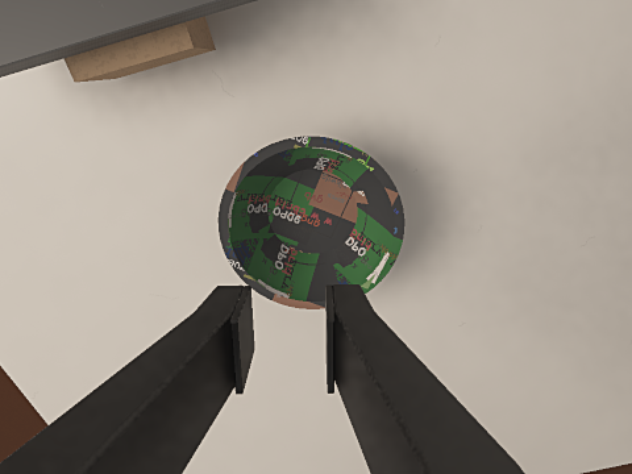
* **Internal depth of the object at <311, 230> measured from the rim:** 2.5 centimeters
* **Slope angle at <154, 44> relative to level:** 0 deg
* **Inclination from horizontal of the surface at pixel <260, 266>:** 59 deg
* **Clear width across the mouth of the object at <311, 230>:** 8.2 centimeters
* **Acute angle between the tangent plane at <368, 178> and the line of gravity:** 32 deg
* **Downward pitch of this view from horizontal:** 67 deg
